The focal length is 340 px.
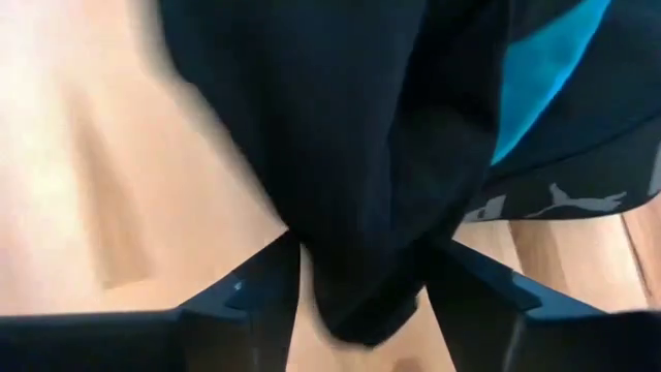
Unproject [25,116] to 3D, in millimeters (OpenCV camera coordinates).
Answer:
(-179, -40, 190)

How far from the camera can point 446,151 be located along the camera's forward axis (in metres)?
0.090

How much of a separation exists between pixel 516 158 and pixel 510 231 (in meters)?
0.060

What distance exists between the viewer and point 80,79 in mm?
183

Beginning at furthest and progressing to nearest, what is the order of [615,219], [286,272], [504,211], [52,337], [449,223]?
[615,219]
[504,211]
[449,223]
[286,272]
[52,337]

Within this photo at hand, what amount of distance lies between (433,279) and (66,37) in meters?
0.225

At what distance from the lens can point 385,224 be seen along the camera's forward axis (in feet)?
0.292

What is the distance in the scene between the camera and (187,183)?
17.6cm

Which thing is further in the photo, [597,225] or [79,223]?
[79,223]

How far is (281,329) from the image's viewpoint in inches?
3.06

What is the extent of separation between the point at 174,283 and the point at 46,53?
0.147 meters

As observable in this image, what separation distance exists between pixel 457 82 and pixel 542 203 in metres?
0.059

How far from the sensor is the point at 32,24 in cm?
18.6

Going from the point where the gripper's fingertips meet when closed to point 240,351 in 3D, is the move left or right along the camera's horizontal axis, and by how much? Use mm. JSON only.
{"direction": "left", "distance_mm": 26}

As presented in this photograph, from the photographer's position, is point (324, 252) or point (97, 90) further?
point (97, 90)

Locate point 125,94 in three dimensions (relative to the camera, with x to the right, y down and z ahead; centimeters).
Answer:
(-11.4, -4.9, 17.9)

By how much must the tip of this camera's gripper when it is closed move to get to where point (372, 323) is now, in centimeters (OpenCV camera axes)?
(0.2, 2.9, 0.6)

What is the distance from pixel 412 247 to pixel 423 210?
1.4 centimetres

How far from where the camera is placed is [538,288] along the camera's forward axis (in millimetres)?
67

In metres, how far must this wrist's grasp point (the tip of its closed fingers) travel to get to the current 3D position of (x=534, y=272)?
0.093

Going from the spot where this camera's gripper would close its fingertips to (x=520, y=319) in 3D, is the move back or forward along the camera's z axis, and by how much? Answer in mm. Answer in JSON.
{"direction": "back", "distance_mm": 50}

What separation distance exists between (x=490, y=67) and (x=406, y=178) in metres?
0.035

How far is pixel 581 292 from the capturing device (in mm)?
149

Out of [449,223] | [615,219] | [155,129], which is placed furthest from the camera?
[155,129]

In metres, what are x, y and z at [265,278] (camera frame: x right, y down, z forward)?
(-0.015, 0.020, 0.070)

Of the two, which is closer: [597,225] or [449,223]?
[449,223]

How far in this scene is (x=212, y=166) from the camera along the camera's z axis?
0.173 m
